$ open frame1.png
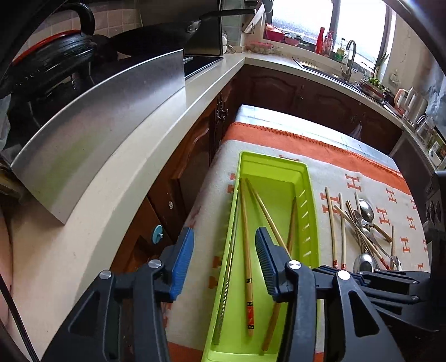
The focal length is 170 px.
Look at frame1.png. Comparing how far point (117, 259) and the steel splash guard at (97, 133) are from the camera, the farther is point (117, 259).
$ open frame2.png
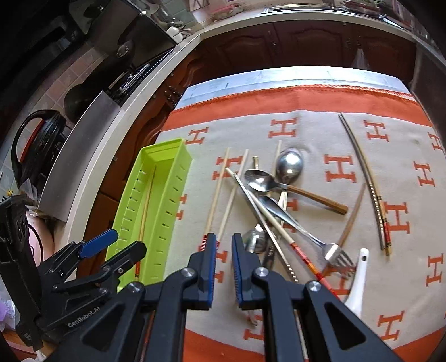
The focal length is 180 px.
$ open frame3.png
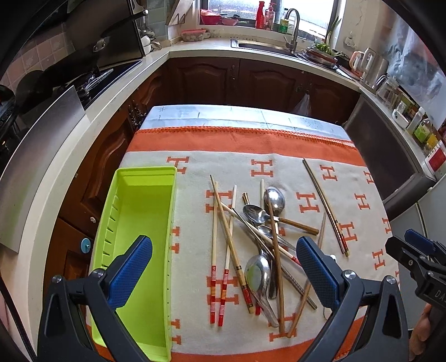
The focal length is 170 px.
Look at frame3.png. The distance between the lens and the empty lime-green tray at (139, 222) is 26 centimetres.
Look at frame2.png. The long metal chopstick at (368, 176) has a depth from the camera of 18 centimetres.
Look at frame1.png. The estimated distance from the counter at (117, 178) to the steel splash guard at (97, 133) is 6 centimetres.
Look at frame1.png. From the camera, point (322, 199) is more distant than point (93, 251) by 17 centimetres.
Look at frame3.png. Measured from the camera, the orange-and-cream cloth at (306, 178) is 34 centimetres away.
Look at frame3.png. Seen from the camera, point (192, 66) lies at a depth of 68 centimetres.
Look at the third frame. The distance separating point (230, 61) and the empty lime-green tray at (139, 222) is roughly 80 centimetres.
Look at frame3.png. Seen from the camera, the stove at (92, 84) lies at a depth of 38 centimetres.
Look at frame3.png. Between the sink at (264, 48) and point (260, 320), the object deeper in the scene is the sink at (264, 48).
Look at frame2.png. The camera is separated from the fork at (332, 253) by 15 centimetres.
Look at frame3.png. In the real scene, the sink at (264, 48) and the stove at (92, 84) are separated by 101 centimetres, point to point.
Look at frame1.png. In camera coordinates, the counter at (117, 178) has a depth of 16 centimetres.
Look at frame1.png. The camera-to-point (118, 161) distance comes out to 17 centimetres.
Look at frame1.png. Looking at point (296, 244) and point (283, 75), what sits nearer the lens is point (296, 244).
